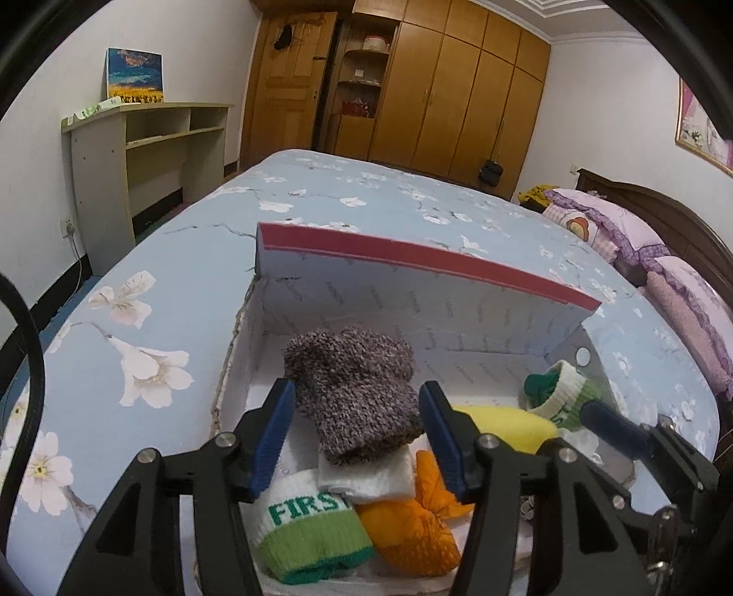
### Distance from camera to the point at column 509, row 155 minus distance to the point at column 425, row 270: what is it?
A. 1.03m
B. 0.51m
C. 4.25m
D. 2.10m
D

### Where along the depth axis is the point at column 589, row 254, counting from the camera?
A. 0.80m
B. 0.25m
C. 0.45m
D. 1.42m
A

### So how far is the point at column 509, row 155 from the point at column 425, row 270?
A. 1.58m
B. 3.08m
B

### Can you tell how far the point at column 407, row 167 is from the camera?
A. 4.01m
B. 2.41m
B

